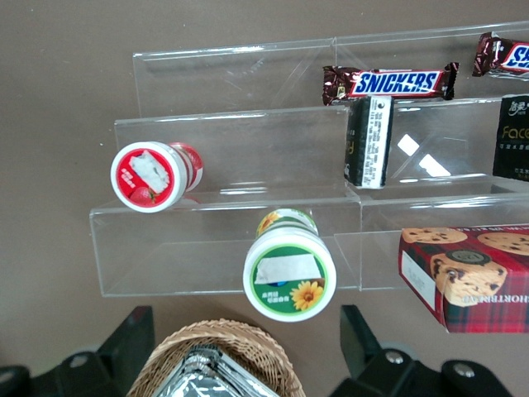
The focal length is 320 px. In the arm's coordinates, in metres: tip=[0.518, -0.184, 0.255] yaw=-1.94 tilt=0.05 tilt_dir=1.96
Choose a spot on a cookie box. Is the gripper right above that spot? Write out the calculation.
Cookie box: pixel (467, 276)
Spot straight below the gripper: (254, 280)
Offset right in the image: about 0.123 m
Offset up in the image: about 0.001 m
Image right, in the arm's axes = (cos(yaw), sin(yaw)) = (cos(-1.94), sin(-1.94)) = (-0.361, -0.933)
Image up, in the arm's axes = (-sin(yaw), cos(yaw)) = (0.933, -0.361)
Move = offset right * image right + offset up * image up = 0.123 * (-0.361, -0.933) + 0.001 * (0.933, -0.361) = (-0.043, -0.115) m
Target = tip + move = (0.518, -0.184) + (-0.043, -0.115) = (0.475, -0.299) m
Distance to move = sqrt((-0.043)^2 + (-0.115)^2) = 0.123 m
Lined up (within 0.02 m)? 0.123 >= 0.02, so no
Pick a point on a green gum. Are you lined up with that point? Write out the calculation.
Green gum: pixel (288, 273)
Spot straight below the gripper: (254, 280)
Offset right in the image: about 0.021 m
Offset up in the image: about 0.005 m
Image right, in the arm's axes = (cos(yaw), sin(yaw)) = (cos(-1.94), sin(-1.94)) = (-0.361, -0.933)
Image up, in the arm's axes = (-sin(yaw), cos(yaw)) = (0.933, -0.361)
Move = offset right * image right + offset up * image up = 0.021 * (-0.361, -0.933) + 0.005 * (0.933, -0.361) = (-0.003, -0.021) m
Target = tip + move = (0.518, -0.184) + (-0.003, -0.021) = (0.515, -0.205) m
Distance to move = sqrt((-0.003)^2 + (-0.021)^2) = 0.021 m
Lined up (within 0.02 m)? 0.021 >= 0.02, so no
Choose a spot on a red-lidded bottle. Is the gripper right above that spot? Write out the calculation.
Red-lidded bottle: pixel (150, 176)
Spot straight below the gripper: (254, 280)
Offset right in the image: about -0.082 m
Offset up in the image: about 0.056 m
Image right, in the arm's axes = (cos(yaw), sin(yaw)) = (cos(-1.94), sin(-1.94)) = (-0.361, -0.933)
Image up, in the arm's axes = (-sin(yaw), cos(yaw)) = (0.933, -0.361)
Move = offset right * image right + offset up * image up = -0.082 * (-0.361, -0.933) + 0.056 * (0.933, -0.361) = (0.082, 0.056) m
Target = tip + move = (0.518, -0.184) + (0.082, 0.056) = (0.600, -0.128) m
Distance to move = sqrt(0.082^2 + 0.056^2) = 0.099 m
Lined up (within 0.02 m)? 0.099 >= 0.02, so no
